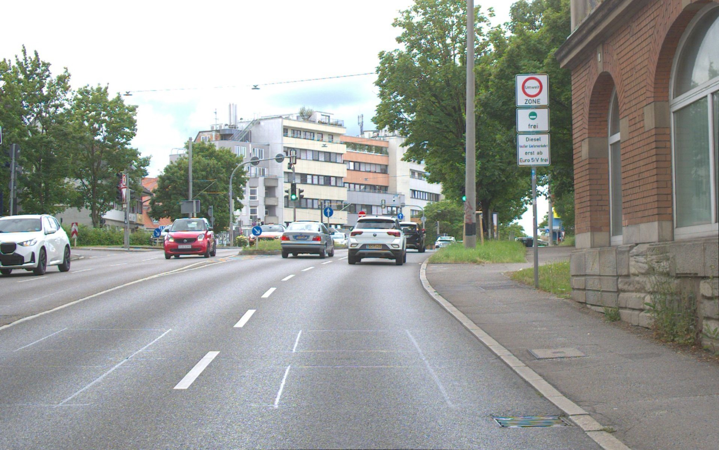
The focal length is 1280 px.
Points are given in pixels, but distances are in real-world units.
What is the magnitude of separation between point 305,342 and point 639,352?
13.2 ft

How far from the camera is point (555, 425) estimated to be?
942 centimetres

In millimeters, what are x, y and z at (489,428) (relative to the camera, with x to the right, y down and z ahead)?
(947, 1477, 9174)

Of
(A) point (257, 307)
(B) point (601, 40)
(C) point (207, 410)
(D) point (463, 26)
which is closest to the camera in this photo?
(C) point (207, 410)

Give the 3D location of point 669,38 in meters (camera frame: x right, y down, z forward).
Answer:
(3.58, -2.07, 14.71)

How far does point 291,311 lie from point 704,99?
8.03 metres

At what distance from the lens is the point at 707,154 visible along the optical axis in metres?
14.7

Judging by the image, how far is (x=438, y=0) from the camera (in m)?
54.9

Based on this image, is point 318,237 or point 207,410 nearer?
point 207,410

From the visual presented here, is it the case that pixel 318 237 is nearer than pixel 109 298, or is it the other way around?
pixel 109 298

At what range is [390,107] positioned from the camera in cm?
5617

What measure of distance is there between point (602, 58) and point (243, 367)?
27.5ft

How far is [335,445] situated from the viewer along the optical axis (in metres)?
8.54

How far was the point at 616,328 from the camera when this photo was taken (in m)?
16.1

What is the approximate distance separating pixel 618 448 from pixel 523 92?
1901cm

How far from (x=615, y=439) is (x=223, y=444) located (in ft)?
8.57

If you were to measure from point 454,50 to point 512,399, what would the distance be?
45.5m

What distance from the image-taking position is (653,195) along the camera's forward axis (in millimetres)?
15641

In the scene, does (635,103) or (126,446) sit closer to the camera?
(126,446)

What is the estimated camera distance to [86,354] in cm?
1372

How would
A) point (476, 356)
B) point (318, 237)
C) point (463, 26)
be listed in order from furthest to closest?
point (463, 26) > point (318, 237) > point (476, 356)

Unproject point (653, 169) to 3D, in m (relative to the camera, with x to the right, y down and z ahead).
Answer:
(3.61, -0.62, 15.61)

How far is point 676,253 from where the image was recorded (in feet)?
46.0
